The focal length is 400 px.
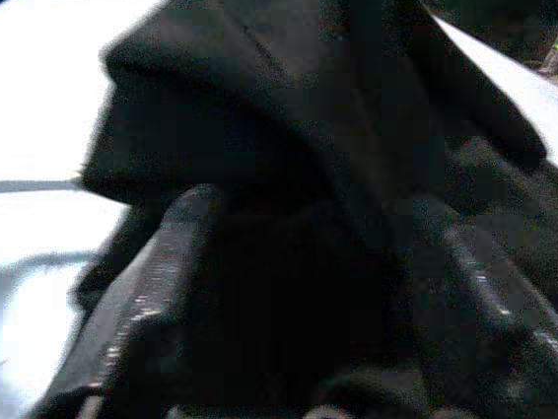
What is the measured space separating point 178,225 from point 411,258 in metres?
0.050

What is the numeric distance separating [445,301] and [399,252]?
23 millimetres

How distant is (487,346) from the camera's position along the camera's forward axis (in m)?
0.062

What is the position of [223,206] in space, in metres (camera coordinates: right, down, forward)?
(-0.013, -0.001, 0.095)

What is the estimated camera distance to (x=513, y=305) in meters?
0.061

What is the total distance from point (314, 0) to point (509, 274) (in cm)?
8.5

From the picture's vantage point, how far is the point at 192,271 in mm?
68

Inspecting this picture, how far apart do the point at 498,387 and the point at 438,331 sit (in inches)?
0.54

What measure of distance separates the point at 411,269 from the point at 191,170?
0.059m

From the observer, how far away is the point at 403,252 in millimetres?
92

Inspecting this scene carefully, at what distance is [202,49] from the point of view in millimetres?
93

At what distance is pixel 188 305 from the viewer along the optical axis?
65mm

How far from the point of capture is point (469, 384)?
66mm

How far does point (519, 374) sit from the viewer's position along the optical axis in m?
0.060

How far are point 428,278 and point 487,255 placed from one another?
0.013 meters

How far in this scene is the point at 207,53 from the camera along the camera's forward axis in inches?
3.62

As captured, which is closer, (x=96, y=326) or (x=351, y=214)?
(x=96, y=326)

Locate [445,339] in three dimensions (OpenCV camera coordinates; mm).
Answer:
(30, 23, 72)

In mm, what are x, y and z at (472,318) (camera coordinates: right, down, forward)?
(31, 18, 65)
